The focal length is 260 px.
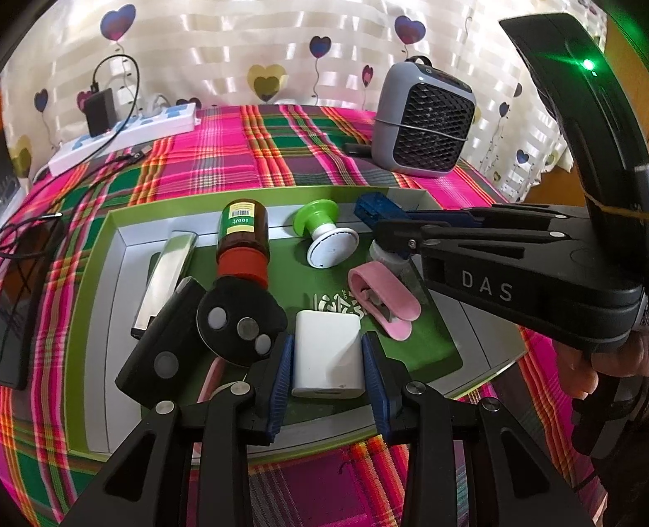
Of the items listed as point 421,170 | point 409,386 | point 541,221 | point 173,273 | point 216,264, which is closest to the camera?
point 409,386

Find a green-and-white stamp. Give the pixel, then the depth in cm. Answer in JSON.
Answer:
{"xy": [321, 234], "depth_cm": 14.3}

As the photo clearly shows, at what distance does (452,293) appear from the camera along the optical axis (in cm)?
8.3

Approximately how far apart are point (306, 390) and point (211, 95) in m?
0.455

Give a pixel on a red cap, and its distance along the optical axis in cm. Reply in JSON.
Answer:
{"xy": [243, 265], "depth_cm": 12.1}

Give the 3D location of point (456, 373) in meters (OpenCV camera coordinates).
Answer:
(0.081, 0.066, 0.131)

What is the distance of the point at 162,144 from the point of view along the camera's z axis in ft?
0.823

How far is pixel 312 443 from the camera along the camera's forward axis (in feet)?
0.319

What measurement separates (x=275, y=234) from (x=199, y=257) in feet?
0.178

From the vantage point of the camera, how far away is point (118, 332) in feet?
0.357

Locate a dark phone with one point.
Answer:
(12, 307)

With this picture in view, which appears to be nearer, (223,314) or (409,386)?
(409,386)

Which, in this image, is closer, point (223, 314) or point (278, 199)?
point (223, 314)

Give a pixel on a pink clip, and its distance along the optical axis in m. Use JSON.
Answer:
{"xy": [383, 295], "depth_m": 0.130}

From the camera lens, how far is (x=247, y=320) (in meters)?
0.108

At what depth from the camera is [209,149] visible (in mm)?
250

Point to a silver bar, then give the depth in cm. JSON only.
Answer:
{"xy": [164, 278], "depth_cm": 12.7}

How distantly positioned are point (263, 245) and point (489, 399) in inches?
4.84

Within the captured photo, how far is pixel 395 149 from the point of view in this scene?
0.241m

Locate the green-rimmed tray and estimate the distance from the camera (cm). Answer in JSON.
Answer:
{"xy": [118, 218], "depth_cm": 12.7}

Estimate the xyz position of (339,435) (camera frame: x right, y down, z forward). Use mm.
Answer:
(7, 82, 102)

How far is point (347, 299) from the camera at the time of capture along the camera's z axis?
152mm

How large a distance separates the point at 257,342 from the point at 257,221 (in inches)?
2.66
